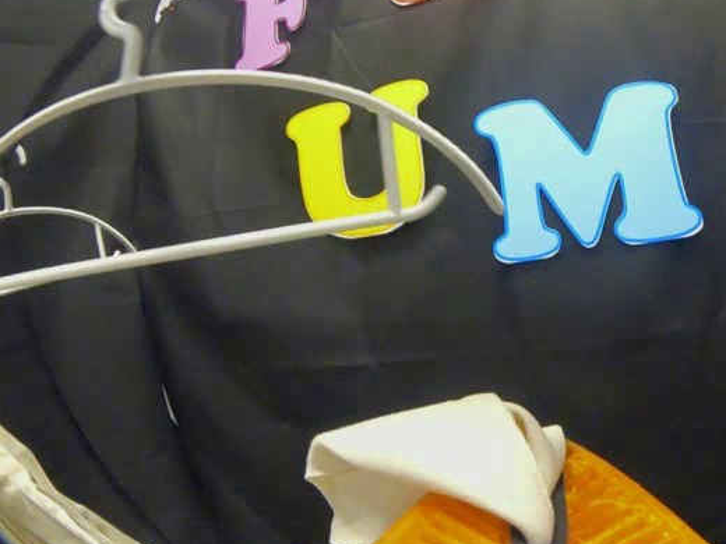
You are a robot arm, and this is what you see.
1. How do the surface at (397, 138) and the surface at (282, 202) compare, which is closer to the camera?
Should be the surface at (397, 138).
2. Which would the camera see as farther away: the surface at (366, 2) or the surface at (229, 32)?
Farther: the surface at (229, 32)
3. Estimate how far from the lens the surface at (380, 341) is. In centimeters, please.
Approximately 83 cm.
